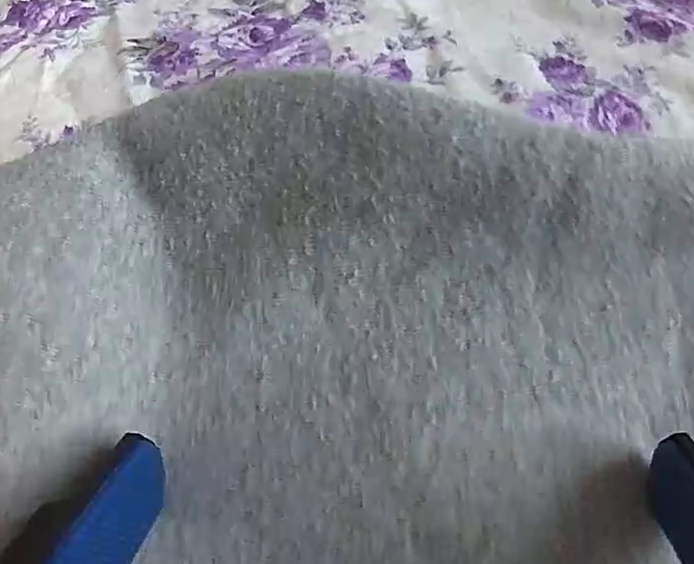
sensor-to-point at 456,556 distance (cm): 9
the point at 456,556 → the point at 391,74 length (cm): 14
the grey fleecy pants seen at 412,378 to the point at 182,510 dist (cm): 5
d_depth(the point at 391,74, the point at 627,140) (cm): 5
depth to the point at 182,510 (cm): 10
